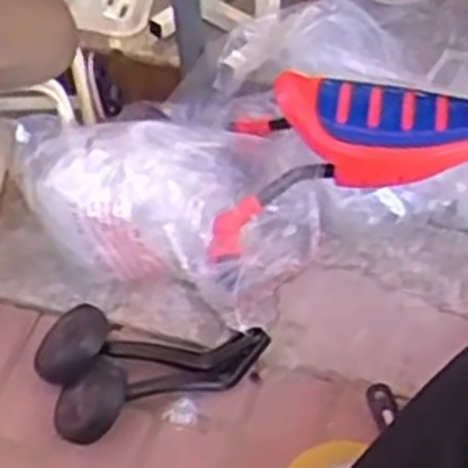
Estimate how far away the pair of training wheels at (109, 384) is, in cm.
120.9
